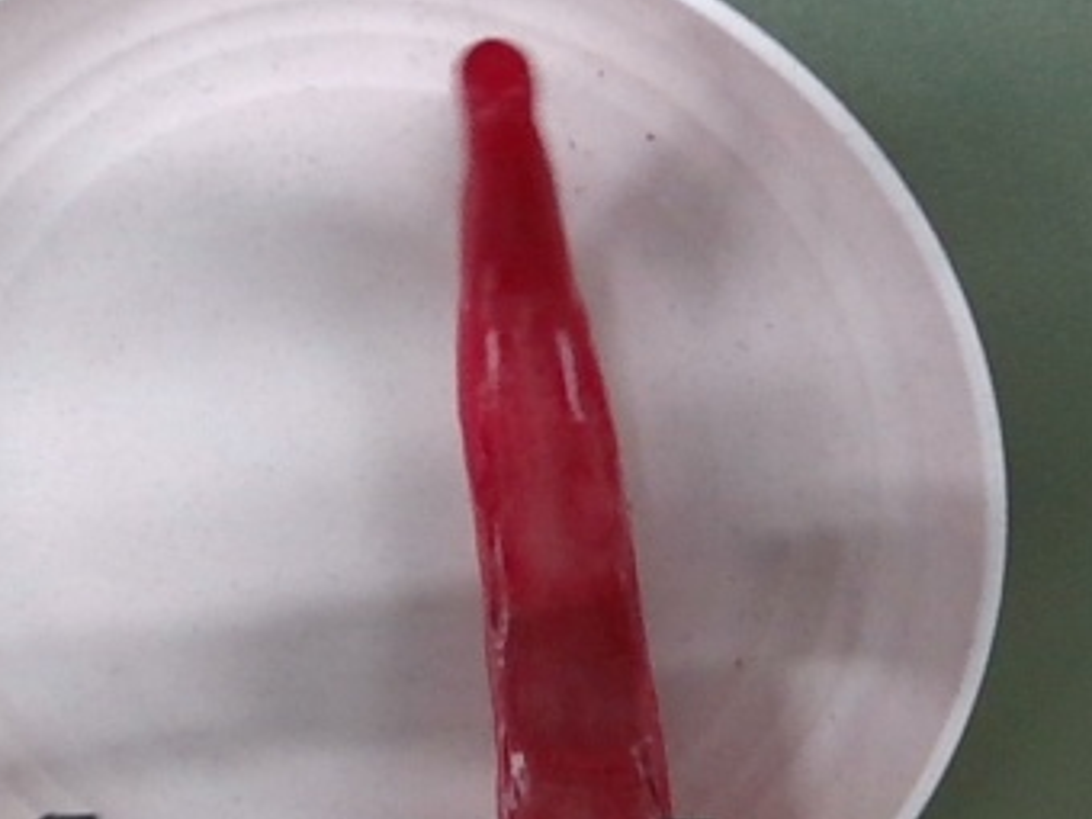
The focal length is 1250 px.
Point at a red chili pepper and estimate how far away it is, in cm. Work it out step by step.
Position in the image: (566, 650)
Endpoints: (480, 559), (631, 545)
Size in pixels = sqrt((631 - 480)**2 + (559 - 545)**2) = 152 px
Actual size ~ 2.3 cm
Depth = focal length * actual size / size in pixels = 1250 * 2.3 / 152 = 18.9 cm
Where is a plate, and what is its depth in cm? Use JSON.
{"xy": [104, 515], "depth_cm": 21.5}
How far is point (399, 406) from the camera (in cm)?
20.7
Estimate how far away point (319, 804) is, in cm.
22.6
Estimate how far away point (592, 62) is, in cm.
18.3
